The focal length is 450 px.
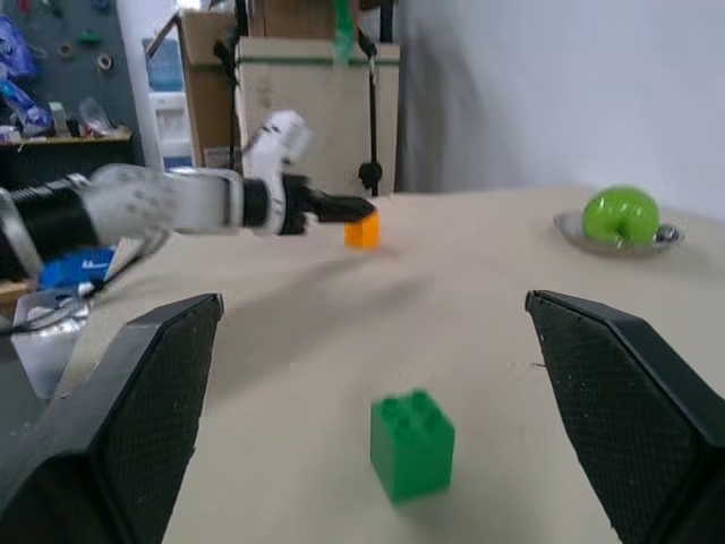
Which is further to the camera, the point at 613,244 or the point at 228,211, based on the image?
the point at 613,244

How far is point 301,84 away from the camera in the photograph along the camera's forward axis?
1028 millimetres

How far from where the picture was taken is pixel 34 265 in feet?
1.018

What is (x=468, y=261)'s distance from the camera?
0.505 metres

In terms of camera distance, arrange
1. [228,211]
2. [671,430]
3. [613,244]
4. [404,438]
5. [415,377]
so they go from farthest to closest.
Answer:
1. [613,244]
2. [228,211]
3. [415,377]
4. [404,438]
5. [671,430]

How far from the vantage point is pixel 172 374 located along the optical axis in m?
0.076

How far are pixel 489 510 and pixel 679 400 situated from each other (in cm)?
18.3

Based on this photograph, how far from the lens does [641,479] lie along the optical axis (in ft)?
0.215

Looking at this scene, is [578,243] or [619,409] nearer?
[619,409]

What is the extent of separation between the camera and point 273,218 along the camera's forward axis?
0.413 meters

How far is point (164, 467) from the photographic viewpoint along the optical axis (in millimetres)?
72

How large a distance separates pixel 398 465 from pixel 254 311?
22.2 cm

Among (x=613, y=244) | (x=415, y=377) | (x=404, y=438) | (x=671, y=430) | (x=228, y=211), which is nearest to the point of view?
(x=671, y=430)

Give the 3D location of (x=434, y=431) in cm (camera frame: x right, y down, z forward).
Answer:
(3.7, 7.7, 21.4)

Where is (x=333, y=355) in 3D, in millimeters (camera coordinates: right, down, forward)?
(-17, 63, 333)

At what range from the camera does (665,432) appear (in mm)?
61

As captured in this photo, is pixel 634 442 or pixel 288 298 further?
pixel 288 298

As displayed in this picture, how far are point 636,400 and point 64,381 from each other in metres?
0.334

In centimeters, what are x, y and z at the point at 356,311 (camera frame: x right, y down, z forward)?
(-0.1, 3.6, 39.6)

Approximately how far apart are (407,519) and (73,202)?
0.306 m

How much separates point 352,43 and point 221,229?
0.803 m

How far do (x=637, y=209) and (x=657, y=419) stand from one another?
1.721 ft

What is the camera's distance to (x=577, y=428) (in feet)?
0.270
